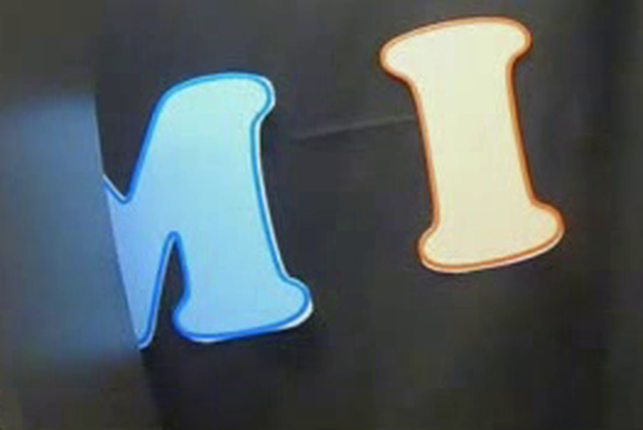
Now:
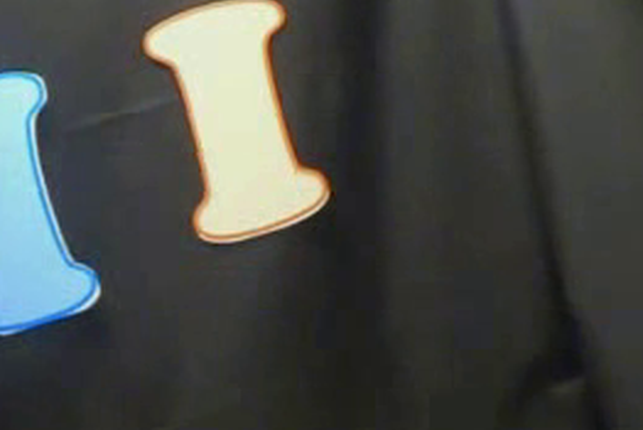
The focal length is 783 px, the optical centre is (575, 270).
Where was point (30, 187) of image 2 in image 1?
[249, 195]
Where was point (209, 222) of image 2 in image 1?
[435, 249]
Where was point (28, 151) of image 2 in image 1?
[249, 157]
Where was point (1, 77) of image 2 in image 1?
[225, 78]
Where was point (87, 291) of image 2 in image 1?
[298, 307]
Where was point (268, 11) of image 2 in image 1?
[513, 32]
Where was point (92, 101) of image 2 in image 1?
[321, 112]
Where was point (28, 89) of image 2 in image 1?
[254, 93]
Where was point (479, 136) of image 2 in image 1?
out of view
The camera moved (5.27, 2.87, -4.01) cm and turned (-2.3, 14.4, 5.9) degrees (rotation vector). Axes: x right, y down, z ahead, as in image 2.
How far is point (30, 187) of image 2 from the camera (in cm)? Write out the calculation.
Match in image 1: (249, 195)
Lens distortion: too large to triangulate
Depth ≈ 69.2 cm
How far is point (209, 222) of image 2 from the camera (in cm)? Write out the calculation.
Match in image 1: (435, 249)
Lens distortion: too large to triangulate
Depth ≈ 83.2 cm
